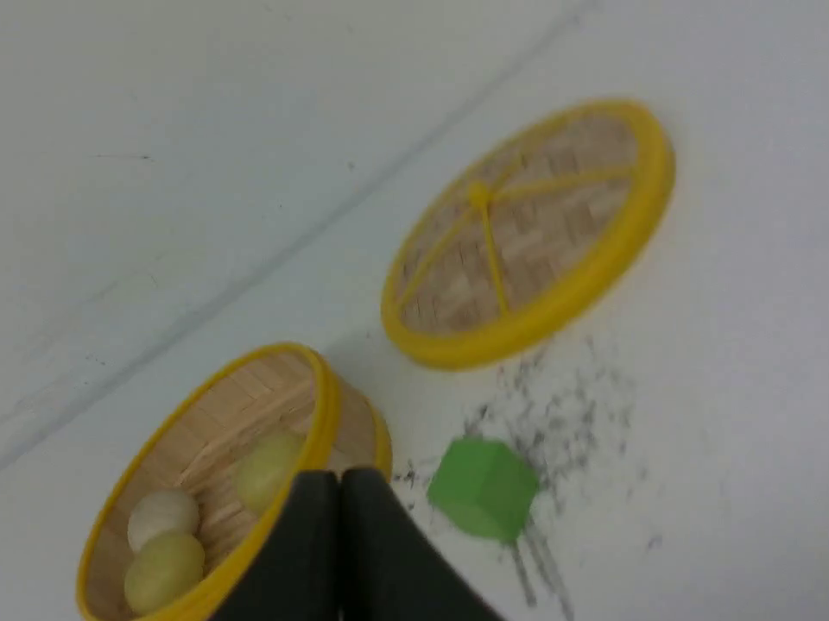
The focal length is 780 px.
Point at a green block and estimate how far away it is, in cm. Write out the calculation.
Location: (483, 488)
Opposite edges: (439, 465), (529, 510)
Size in pixels = √((529 - 439)² + (510 - 465)²) = 101 px
True size ≈ 4.7 cm
Depth = focal length · true size / size in pixels = 780 · 4.7 / 101 = 36.3 cm
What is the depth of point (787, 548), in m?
0.288
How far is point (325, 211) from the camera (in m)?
0.842
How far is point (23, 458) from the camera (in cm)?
101.7
